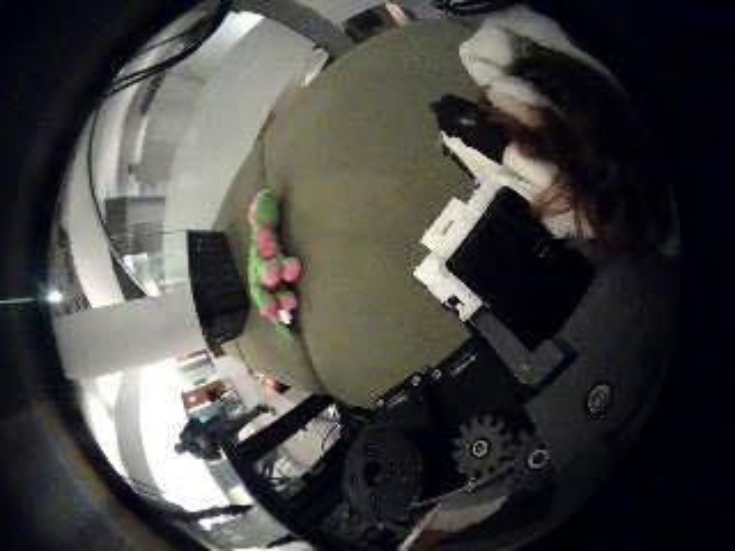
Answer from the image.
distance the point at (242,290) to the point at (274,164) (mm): 363
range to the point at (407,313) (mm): 211
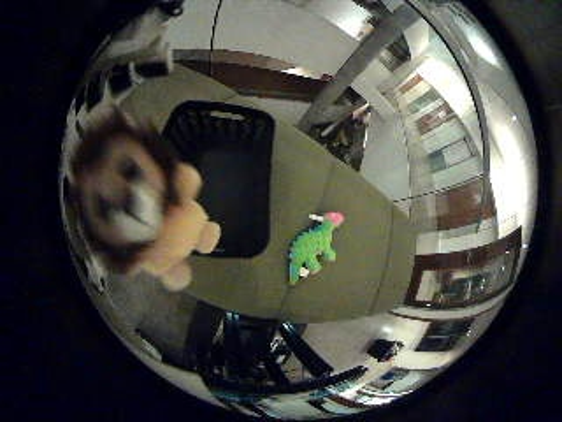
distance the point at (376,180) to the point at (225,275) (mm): 3613
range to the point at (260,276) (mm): 347
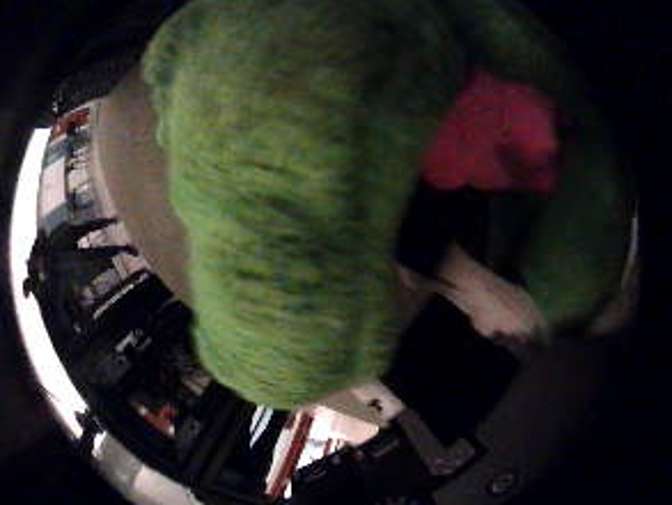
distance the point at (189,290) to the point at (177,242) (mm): 74
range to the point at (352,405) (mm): 173
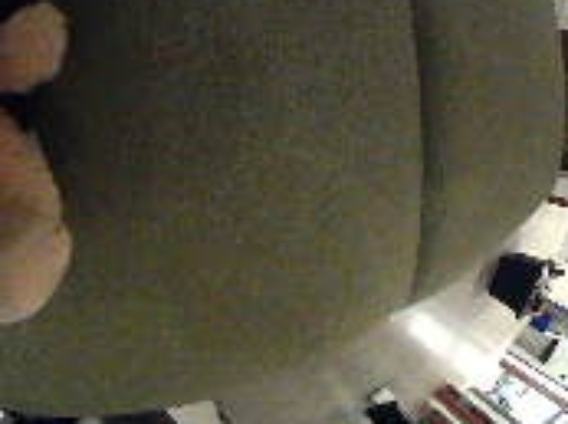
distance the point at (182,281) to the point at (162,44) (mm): 111
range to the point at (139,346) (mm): 124
